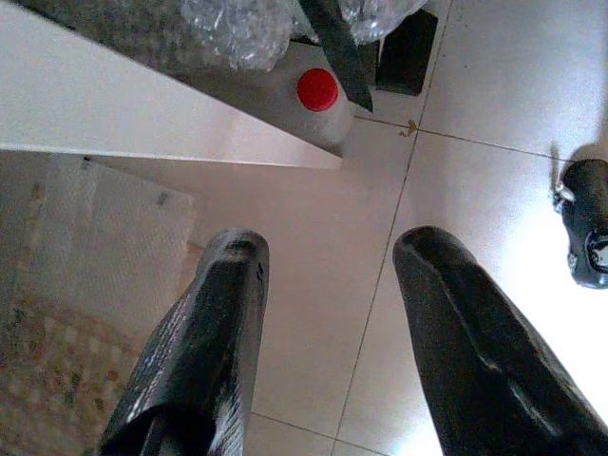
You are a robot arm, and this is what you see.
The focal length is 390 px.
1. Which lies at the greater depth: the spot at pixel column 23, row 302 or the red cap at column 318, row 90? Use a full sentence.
The farther one is the spot at pixel column 23, row 302.
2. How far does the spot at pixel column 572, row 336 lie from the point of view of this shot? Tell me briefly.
0.615 m, roughly.
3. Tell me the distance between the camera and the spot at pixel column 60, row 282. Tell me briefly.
Somewhere near 0.806 m.
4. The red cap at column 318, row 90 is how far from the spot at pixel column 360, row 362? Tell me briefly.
About 0.490 m apart.
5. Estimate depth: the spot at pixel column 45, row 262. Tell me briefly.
It's about 0.809 m away.
